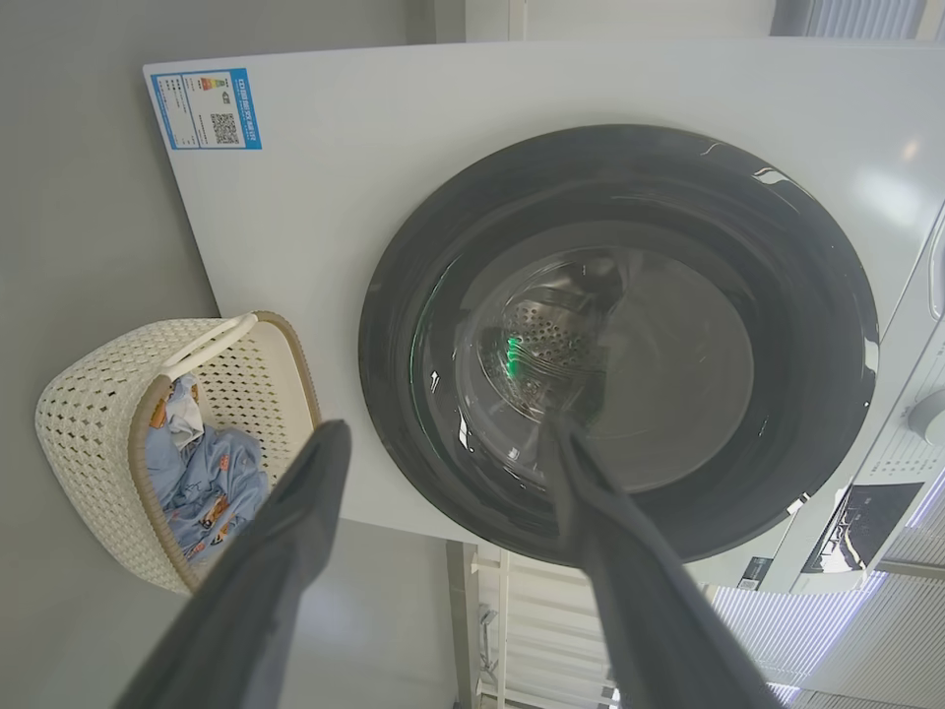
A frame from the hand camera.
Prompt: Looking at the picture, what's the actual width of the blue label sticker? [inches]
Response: approximately 2.6 in

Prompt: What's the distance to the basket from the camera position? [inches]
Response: approximately 14.6 in

